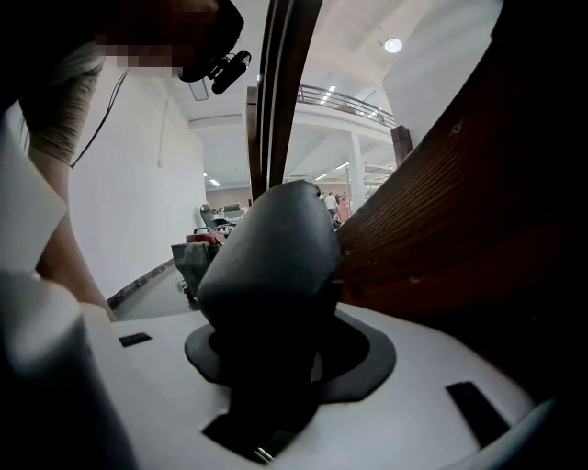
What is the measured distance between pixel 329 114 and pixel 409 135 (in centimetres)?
246.7

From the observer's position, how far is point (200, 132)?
2.369m

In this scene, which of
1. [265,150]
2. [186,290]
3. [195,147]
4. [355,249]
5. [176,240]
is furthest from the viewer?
[195,147]

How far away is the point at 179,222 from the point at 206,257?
1.851m

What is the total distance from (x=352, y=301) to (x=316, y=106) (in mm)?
3817

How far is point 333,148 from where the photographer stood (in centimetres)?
391.2

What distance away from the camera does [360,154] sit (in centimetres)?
314.8

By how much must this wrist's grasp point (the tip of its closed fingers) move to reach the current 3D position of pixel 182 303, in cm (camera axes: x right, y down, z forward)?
(-77.8, 45.1, 64.8)

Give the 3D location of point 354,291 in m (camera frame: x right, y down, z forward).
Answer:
(0.109, 0.108, 0.229)

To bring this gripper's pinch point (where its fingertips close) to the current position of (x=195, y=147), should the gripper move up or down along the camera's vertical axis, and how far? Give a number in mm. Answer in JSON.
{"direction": "up", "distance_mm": 2017}

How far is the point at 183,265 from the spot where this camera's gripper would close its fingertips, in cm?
82.2

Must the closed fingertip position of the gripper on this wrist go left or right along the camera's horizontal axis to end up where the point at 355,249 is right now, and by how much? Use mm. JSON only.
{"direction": "right", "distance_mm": 109}

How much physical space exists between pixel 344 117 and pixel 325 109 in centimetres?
52.1

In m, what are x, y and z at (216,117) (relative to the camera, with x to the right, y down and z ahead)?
(-1.625, -2.405, 2.178)

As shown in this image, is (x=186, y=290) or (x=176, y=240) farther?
(x=176, y=240)

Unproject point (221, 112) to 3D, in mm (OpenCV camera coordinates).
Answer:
(-1450, -2403, 2082)

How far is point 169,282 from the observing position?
1043 millimetres

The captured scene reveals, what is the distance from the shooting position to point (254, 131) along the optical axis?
0.623 m

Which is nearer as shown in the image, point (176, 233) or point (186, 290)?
point (186, 290)

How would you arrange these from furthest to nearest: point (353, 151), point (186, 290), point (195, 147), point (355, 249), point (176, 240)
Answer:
point (353, 151) > point (195, 147) > point (176, 240) > point (186, 290) > point (355, 249)

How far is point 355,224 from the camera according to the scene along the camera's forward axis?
0.215 meters

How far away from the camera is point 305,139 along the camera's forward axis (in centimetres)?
340.2

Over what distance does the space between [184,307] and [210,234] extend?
538 mm

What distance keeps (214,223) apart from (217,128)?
2.228 m

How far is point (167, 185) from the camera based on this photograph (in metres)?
1.520

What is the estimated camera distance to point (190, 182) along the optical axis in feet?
7.682

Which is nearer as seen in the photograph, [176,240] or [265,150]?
[265,150]
